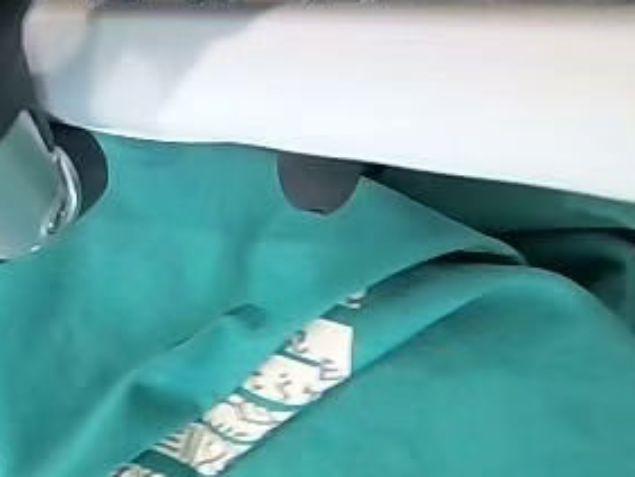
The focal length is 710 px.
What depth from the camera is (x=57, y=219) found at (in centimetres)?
9.0

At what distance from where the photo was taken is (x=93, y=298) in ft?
0.522

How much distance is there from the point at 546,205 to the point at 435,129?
0.099m

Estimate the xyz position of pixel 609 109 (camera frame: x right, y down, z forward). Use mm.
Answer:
(26, -12, 73)

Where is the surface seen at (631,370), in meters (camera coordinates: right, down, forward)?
(0.060, 0.025, 0.161)

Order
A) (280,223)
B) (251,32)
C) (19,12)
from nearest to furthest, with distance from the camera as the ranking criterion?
(19,12)
(251,32)
(280,223)

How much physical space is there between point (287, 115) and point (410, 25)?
0.054 ft

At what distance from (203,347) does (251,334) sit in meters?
0.011

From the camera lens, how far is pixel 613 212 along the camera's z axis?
0.171 m

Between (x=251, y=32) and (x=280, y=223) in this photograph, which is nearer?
(x=251, y=32)

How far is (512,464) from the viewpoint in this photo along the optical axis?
159mm

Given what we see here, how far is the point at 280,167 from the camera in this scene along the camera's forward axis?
0.109 m

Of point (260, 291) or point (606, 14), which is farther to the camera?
point (260, 291)

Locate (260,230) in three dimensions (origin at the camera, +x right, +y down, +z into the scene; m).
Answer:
(-0.012, -0.002, 0.157)

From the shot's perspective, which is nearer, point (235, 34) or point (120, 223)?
point (235, 34)

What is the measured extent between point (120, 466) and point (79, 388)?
21 millimetres

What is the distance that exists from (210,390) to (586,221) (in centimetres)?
9.2

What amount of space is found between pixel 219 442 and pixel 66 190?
0.317ft

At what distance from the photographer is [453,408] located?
0.530 ft

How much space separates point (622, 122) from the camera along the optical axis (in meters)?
0.073

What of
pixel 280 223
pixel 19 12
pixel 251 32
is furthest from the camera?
pixel 280 223

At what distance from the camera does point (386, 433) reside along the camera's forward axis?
164 mm

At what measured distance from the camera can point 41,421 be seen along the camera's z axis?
160 mm
